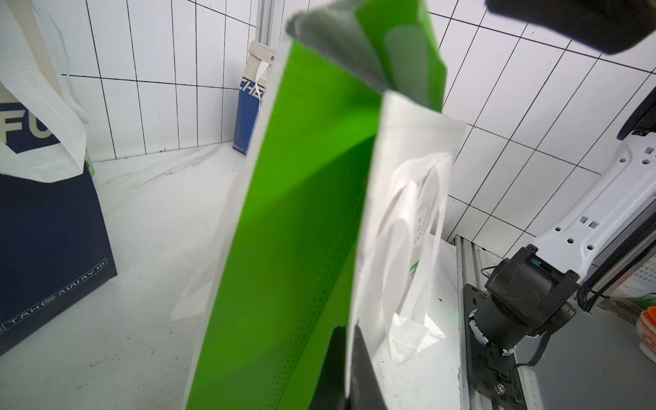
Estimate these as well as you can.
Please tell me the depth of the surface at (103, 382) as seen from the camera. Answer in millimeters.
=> 196 millimeters from the camera.
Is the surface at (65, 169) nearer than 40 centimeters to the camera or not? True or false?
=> True.
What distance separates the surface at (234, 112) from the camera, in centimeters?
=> Roughly 71.2 centimeters from the viewpoint.
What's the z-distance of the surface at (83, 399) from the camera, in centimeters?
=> The depth is 18.5 centimeters.
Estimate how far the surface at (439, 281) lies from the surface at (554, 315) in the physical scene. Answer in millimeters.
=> I'd say 177 millimeters.
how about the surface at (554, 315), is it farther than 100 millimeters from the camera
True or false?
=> True.
